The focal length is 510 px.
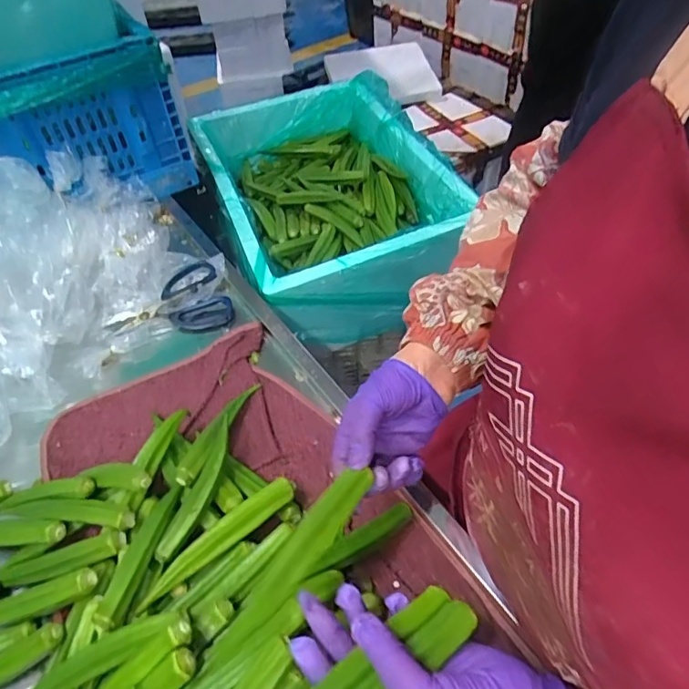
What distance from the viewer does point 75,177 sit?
0.665 meters

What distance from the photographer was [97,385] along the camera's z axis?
23.52 inches

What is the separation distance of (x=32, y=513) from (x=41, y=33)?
0.582 meters

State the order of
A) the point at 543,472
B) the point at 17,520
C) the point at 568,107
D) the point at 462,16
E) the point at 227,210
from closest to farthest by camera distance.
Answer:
the point at 543,472, the point at 17,520, the point at 227,210, the point at 568,107, the point at 462,16

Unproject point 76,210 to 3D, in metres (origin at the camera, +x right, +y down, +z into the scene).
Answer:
(-0.363, -0.182, 0.690)

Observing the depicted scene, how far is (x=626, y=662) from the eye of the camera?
0.199 meters

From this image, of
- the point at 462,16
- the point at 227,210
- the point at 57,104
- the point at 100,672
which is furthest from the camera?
the point at 462,16

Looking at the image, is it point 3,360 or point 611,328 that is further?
point 3,360

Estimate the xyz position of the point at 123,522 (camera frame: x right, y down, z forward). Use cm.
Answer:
(-19.2, 15.5, 44.4)

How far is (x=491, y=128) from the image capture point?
6.506 feet

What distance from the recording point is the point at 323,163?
100.0 cm

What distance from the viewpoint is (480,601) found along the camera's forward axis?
426 mm

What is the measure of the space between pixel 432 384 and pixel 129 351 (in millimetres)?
408

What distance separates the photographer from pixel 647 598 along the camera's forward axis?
0.612ft

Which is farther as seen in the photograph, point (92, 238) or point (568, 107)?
point (568, 107)

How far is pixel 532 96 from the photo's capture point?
1.559 meters

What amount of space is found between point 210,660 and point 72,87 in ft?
2.141

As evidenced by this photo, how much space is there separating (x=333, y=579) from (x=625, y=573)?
0.847 ft

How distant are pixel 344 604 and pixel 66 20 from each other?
0.749m

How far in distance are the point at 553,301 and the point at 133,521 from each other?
0.395m

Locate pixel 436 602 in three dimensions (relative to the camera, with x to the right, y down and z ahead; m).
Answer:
(0.060, 0.169, 0.333)

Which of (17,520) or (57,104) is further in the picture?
(57,104)

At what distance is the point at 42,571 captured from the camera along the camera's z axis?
0.446 metres
